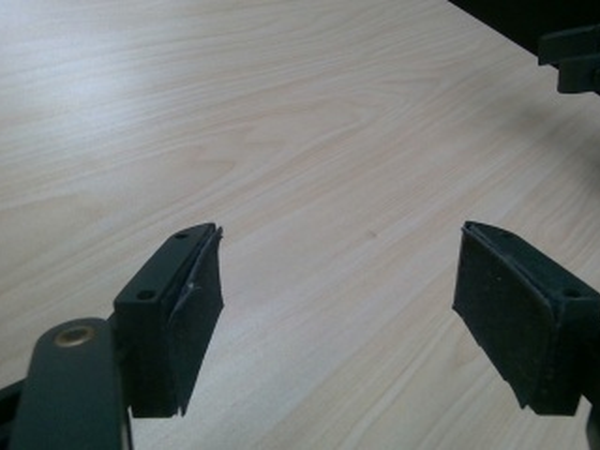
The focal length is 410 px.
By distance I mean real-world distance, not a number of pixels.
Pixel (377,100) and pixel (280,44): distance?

approximately 101 millimeters

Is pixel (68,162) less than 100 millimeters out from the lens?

no

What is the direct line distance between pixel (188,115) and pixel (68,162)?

approximately 81 millimeters

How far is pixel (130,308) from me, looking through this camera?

approximately 69 millimeters

